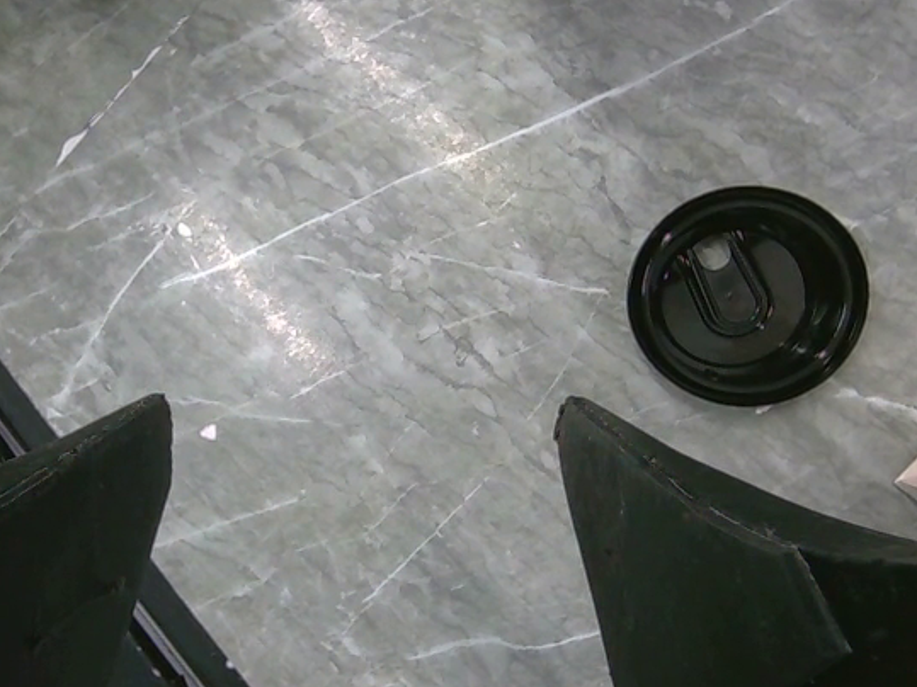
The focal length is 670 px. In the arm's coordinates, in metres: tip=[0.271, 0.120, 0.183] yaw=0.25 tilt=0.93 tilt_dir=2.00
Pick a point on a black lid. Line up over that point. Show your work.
Black lid: pixel (747, 283)
Where the gripper would land: (466, 382)
Error right in the picture ~ 0.122 m
Error up in the picture ~ 0.044 m
Picture right, in the arm's axes = (cos(yaw), sin(yaw)) = (cos(0.25), sin(0.25)) = (0.969, 0.247)
Picture up, in the arm's axes = (-sin(yaw), cos(yaw)) = (-0.247, 0.969)
Move = error right * picture right + error up * picture up = 0.122 * (0.969, 0.247) + 0.044 * (-0.247, 0.969) = (0.107, 0.073) m
Goal = tip + move = (0.271, 0.120) + (0.107, 0.073) = (0.378, 0.193) m
Distance to move = sqrt(0.107**2 + 0.073**2) = 0.130 m
Already lined up (within 0.02 m)? 0.130 >= 0.02, so no
